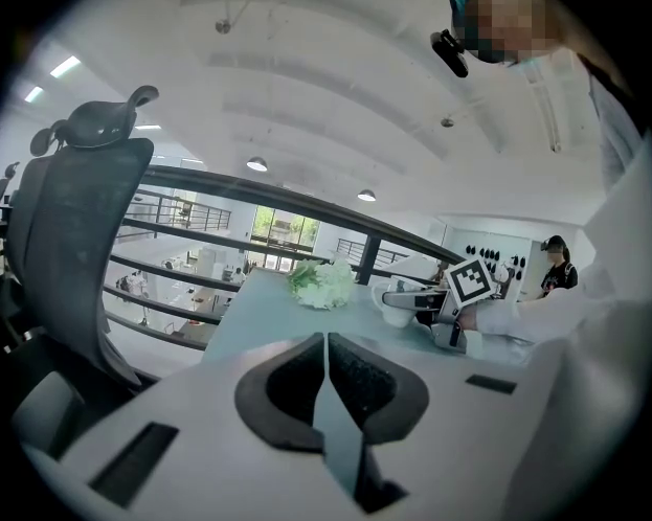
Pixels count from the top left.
[INFO] pixel (256, 298) depth from viewpoint: 27 cm
[INFO] pixel (379, 165) distance to camera: 427 cm
[INFO] farther-by pixel (326, 227) vs pixel (346, 179): 197 cm
[INFO] pixel (251, 160) camera depth: 315 cm
[INFO] farther of pixel (331, 183) and pixel (436, 289): Pixel (331, 183)
